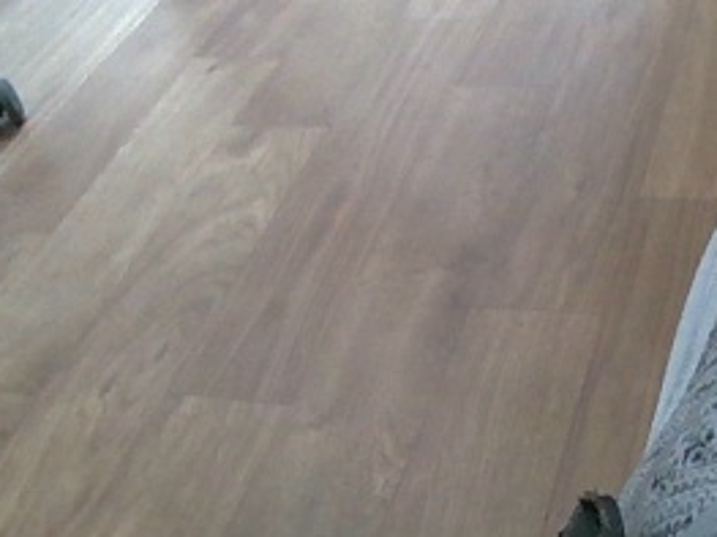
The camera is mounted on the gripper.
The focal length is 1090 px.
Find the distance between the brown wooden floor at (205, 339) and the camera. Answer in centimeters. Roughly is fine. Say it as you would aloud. eighty-nine centimetres
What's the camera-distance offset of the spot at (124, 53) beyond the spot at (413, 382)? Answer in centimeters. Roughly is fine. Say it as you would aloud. fifty-three centimetres
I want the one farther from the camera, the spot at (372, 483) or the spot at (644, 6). the spot at (644, 6)
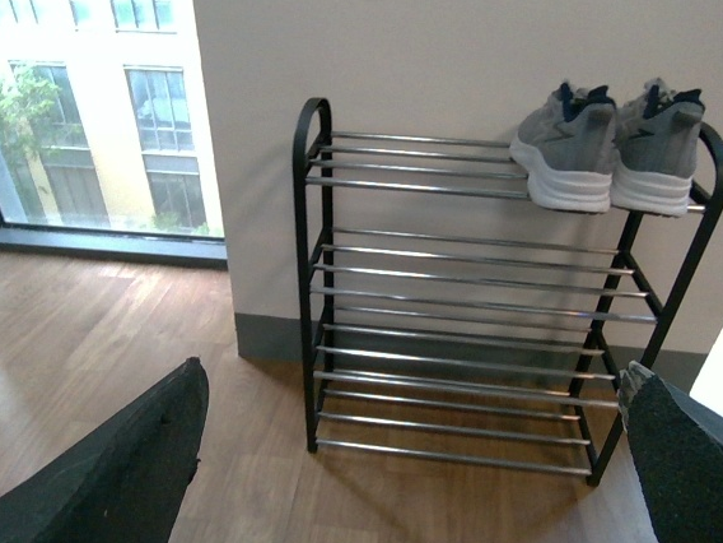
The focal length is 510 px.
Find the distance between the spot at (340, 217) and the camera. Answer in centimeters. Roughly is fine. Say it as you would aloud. eighty-three centimetres
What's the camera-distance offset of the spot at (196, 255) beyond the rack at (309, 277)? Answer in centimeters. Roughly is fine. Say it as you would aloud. sixty-six centimetres
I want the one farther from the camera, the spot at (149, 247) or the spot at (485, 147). the spot at (149, 247)
